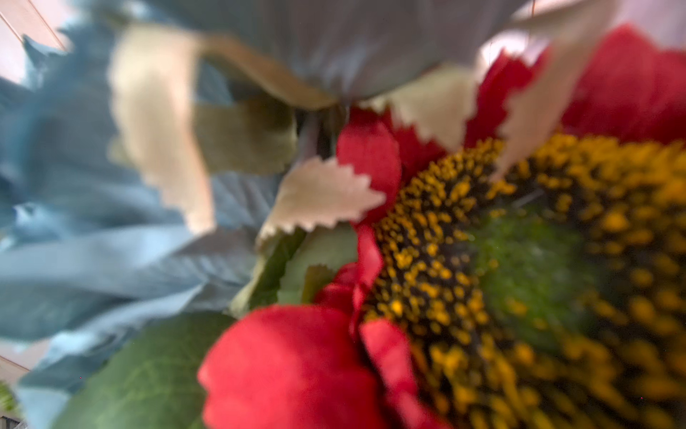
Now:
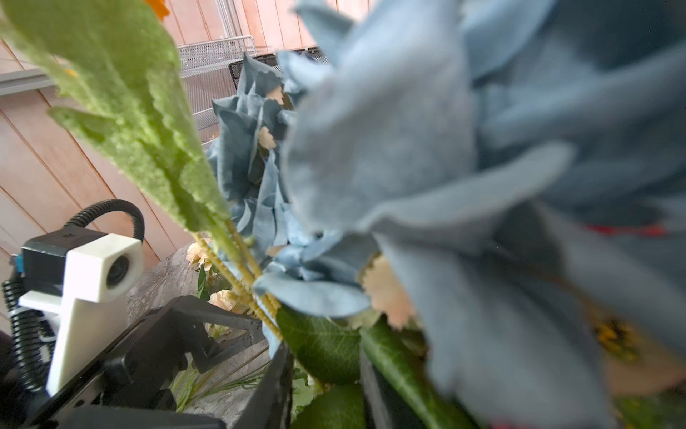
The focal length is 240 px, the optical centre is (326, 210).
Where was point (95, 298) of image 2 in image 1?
out of view
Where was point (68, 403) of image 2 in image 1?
out of view
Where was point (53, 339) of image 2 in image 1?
out of view
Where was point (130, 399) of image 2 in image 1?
out of view
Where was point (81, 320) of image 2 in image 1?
out of view
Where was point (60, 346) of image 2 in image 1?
out of view
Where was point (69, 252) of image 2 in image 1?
out of view
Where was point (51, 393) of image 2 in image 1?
out of view
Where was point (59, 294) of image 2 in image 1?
out of view
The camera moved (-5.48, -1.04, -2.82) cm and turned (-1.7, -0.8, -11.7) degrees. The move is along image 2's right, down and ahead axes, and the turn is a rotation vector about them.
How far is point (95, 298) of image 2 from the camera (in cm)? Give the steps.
Match in image 1: out of view, so can't triangulate
Estimated depth ≈ 14.1 cm
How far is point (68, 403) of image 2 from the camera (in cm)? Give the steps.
Match in image 1: out of view, so can't triangulate
Estimated depth ≈ 13.8 cm
